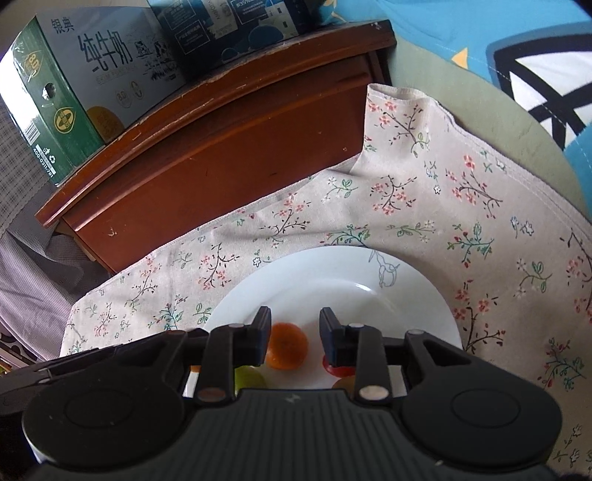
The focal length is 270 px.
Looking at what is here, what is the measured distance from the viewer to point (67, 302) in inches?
17.38

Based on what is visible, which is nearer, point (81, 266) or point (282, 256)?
point (282, 256)

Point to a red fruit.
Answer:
(335, 369)

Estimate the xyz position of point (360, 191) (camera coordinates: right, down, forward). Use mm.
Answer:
(71, -59, 276)

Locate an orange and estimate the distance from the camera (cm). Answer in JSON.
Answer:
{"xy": [286, 351], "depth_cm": 17.5}

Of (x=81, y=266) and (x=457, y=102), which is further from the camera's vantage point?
(x=81, y=266)

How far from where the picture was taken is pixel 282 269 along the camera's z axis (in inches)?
9.56

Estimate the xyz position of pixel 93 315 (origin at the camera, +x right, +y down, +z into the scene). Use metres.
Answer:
(-0.305, 0.103, 0.335)

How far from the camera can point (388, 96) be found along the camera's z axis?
0.657 ft

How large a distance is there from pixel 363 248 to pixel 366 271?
22 millimetres

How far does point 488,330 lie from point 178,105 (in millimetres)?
317

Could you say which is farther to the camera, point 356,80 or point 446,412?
point 356,80

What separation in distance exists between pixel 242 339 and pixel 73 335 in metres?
0.41

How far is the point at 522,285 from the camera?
14.5cm

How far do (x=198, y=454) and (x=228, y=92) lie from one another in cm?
26.1

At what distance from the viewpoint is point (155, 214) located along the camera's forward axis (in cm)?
31.3

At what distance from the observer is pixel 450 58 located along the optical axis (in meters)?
0.14

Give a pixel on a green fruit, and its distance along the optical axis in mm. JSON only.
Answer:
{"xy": [249, 377], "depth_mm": 169}

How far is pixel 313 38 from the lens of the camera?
7.74 inches

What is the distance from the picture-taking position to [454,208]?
0.21 metres

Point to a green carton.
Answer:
(70, 96)
